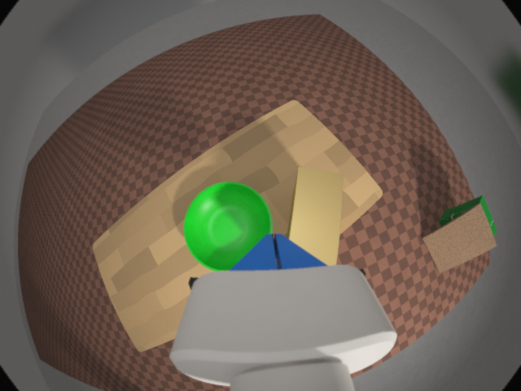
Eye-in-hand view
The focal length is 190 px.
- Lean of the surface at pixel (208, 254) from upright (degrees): 45
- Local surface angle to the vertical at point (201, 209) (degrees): 43
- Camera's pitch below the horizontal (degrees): 72
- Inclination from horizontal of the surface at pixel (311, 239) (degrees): 0
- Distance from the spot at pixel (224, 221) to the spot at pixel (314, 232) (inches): 6
